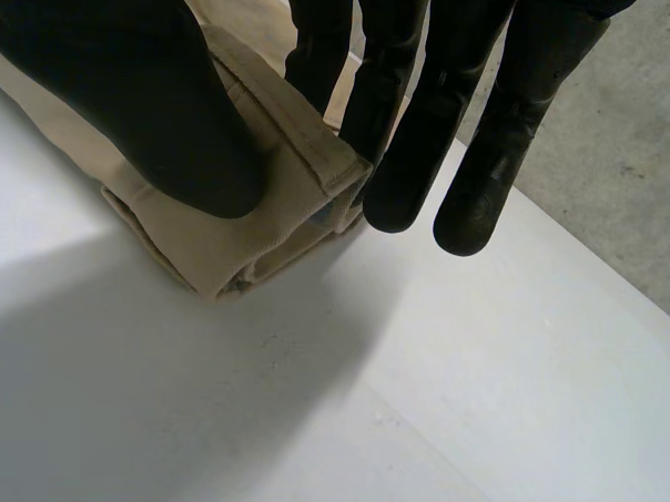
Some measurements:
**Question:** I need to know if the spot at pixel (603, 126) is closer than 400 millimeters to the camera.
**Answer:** no

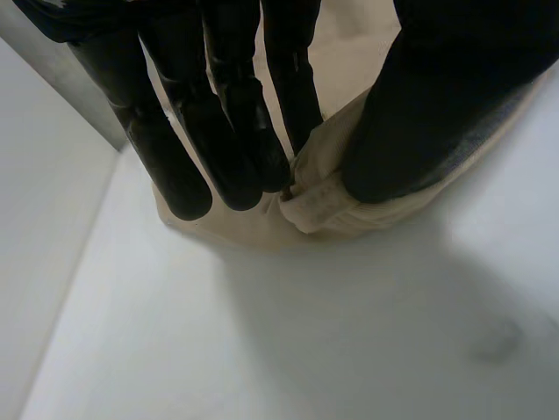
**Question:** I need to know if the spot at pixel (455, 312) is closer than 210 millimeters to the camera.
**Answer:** yes

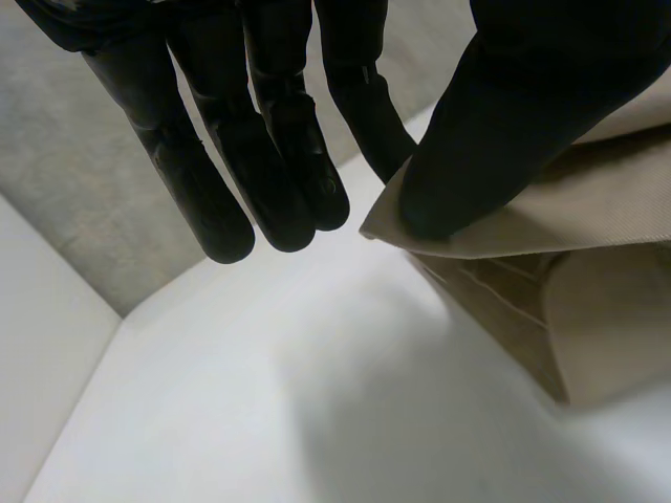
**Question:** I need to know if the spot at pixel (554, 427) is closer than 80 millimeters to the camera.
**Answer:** no

